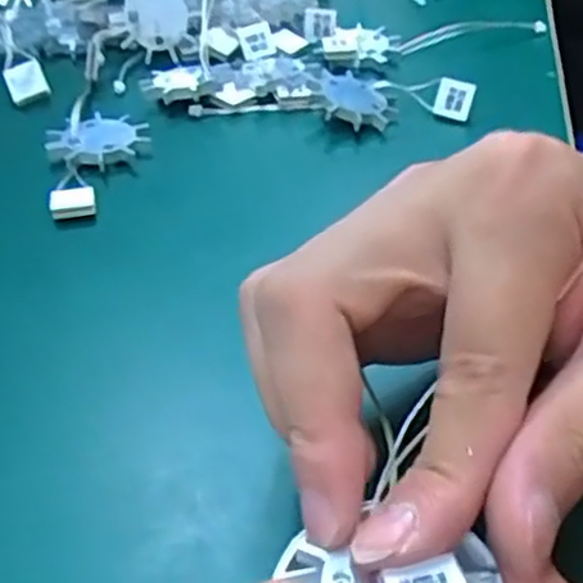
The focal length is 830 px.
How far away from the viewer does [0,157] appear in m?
0.34

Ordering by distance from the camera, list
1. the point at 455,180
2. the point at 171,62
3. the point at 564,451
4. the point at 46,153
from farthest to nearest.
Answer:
the point at 171,62, the point at 46,153, the point at 455,180, the point at 564,451

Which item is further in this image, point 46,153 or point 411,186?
point 46,153

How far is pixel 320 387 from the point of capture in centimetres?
16.8

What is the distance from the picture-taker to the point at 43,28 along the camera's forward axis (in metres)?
0.40

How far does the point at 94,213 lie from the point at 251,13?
0.14m

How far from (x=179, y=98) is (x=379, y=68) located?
0.10m

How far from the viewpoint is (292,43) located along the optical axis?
1.343 feet

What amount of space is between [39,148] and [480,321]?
0.755 ft

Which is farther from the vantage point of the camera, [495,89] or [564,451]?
[495,89]

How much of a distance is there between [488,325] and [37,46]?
298mm

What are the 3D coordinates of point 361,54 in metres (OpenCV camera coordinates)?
(0.033, -0.111, 0.396)

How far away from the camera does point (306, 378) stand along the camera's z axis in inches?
6.64

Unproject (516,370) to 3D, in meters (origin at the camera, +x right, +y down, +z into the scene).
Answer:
(0.046, 0.016, 0.167)

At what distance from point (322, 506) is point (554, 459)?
47 millimetres

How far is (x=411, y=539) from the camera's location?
15.5cm

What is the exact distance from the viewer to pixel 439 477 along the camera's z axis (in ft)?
0.53

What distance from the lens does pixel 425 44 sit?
410mm

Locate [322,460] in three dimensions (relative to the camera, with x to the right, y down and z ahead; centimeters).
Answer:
(0.6, 3.4, 16.5)

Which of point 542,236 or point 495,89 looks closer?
point 542,236

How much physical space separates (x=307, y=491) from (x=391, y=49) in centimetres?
28.9

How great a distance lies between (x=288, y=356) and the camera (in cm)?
17.0

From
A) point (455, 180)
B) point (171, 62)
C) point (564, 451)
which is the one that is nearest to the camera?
point (564, 451)
